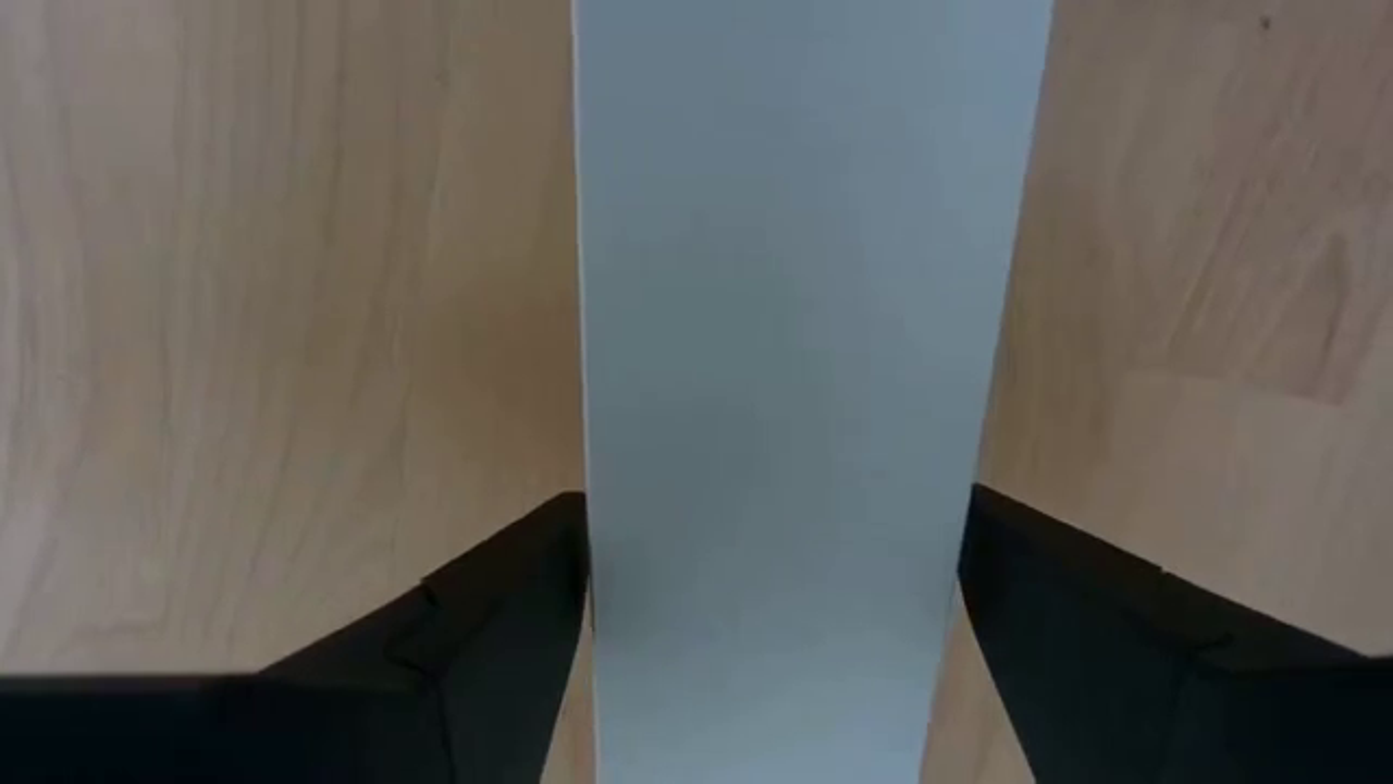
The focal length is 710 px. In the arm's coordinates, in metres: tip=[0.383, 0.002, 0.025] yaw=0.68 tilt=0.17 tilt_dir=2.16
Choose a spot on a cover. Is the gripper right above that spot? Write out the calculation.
Cover: pixel (786, 327)
Where the gripper would land: (767, 522)
Gap right in the image ≈ 0.000 m
Gap up in the image ≈ 0.031 m
Image right, in the arm's axes = (cos(yaw), sin(yaw)) = (cos(0.68), sin(0.68)) = (0.778, 0.629)
Image up, in the arm's axes = (-sin(yaw), cos(yaw)) = (-0.629, 0.778)
Move = gap right × image right + gap up × image up = 0.000 × (0.778, 0.629) + 0.031 × (-0.629, 0.778) = (-0.019, 0.024) m
Target = tip + move = (0.383, 0.002) + (-0.019, 0.024) = (0.364, 0.026) m
Length of the move = √((-0.019)² + 0.024²) = 0.031 m
Lined up (within 0.02 m)? 0.031 ≥ 0.02, so no
